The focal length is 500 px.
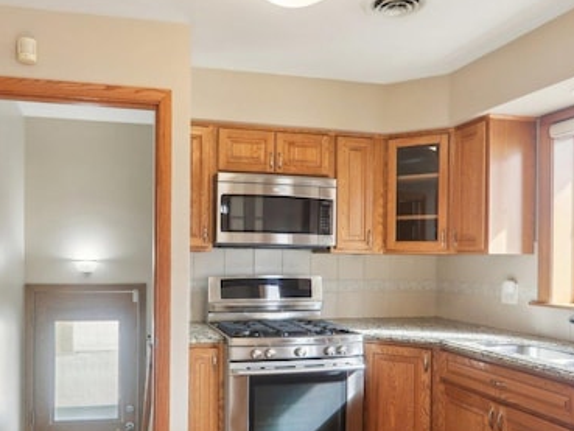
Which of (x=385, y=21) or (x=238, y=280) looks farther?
(x=238, y=280)

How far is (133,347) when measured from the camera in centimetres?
401

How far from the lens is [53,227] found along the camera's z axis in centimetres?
398

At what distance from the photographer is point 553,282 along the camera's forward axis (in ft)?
9.68

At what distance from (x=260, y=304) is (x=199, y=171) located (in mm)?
939

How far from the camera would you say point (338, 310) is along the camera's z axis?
3.54 m

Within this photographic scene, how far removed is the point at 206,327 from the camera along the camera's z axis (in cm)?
297

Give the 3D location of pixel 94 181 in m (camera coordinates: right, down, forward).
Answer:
(-1.64, -0.29, 4.17)

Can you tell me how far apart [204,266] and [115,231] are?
52.5 inches

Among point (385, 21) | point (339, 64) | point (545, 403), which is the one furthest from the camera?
point (339, 64)

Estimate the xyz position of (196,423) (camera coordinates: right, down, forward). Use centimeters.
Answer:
(-49, 113, 260)

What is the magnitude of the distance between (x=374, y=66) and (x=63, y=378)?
10.7 ft

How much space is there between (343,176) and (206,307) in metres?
1.22

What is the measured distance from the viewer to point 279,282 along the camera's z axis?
3.31 m

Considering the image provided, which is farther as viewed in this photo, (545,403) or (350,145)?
(350,145)

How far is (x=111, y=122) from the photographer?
4.25m

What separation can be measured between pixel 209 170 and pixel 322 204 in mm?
739

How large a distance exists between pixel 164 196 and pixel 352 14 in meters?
1.22

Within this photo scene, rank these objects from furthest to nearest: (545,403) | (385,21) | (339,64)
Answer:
(339,64) → (385,21) → (545,403)

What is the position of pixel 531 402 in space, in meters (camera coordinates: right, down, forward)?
(1.03, 0.80, 2.20)

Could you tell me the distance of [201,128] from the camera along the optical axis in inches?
119

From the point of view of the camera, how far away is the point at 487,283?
3339 millimetres

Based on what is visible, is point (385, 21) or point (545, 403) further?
point (385, 21)
